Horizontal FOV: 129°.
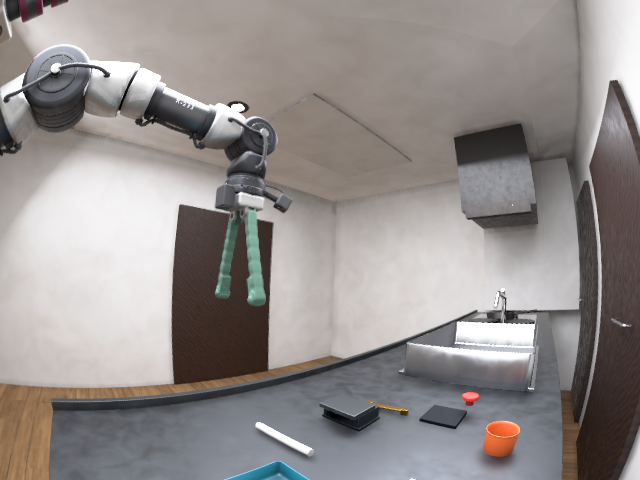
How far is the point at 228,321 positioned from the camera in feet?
10.351

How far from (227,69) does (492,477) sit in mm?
2170

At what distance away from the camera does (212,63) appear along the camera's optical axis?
1481 millimetres

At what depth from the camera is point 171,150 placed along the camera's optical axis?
8.979 feet

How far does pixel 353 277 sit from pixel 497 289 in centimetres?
220.4

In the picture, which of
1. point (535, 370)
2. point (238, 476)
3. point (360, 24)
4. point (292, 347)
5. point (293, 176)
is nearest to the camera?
point (238, 476)

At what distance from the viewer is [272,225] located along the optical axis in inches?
147.16

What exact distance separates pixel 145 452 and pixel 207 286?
9.206 feet

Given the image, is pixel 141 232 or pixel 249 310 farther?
pixel 249 310

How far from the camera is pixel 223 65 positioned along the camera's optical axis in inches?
59.55

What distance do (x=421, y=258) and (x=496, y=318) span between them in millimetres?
1718

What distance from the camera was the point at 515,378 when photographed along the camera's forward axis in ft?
2.204

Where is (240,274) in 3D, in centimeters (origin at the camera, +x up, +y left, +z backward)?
(-41.7, 96.0, -333.4)

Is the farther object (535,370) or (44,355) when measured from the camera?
(44,355)

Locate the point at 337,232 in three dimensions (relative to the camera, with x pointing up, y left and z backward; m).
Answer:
(0.123, -0.288, -4.682)

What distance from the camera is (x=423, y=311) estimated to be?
11.365 feet

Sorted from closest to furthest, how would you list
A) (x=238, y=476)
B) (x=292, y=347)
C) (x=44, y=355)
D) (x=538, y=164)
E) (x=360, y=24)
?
(x=238, y=476)
(x=360, y=24)
(x=44, y=355)
(x=538, y=164)
(x=292, y=347)

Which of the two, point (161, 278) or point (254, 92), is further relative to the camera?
point (161, 278)

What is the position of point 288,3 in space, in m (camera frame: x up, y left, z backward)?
(1.161, 0.155, -1.055)

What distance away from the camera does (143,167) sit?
8.405ft

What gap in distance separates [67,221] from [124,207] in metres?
0.635

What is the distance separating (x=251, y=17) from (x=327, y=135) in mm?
1400

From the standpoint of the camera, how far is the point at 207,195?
312.2cm
